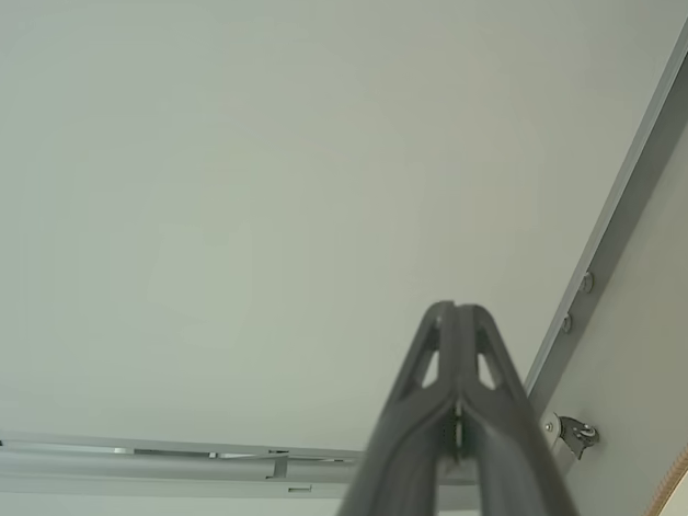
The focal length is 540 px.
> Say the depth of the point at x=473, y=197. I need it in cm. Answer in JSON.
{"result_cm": 74}
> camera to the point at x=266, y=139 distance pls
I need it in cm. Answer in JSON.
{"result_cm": 71}
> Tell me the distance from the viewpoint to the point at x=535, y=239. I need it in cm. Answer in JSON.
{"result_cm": 78}
